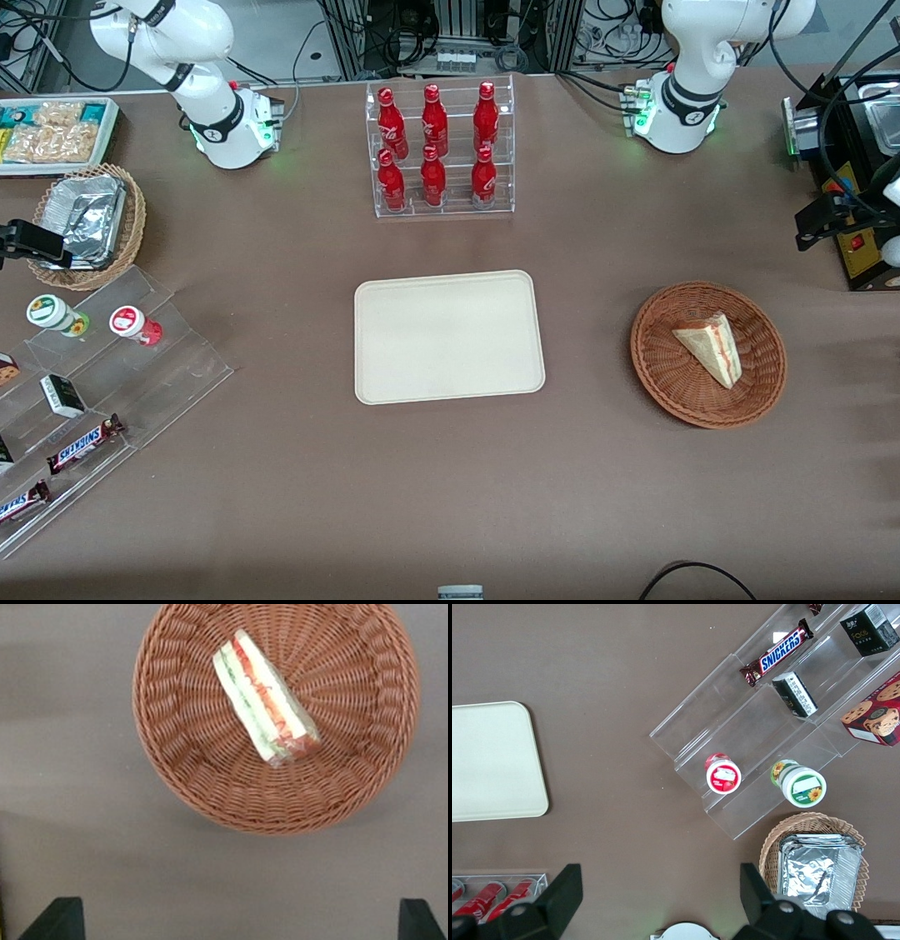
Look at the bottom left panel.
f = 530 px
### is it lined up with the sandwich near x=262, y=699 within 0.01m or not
Nope

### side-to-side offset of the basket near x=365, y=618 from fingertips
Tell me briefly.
Just about 0.097m right.

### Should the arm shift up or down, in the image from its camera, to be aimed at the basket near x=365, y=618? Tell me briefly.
Needs to go up.

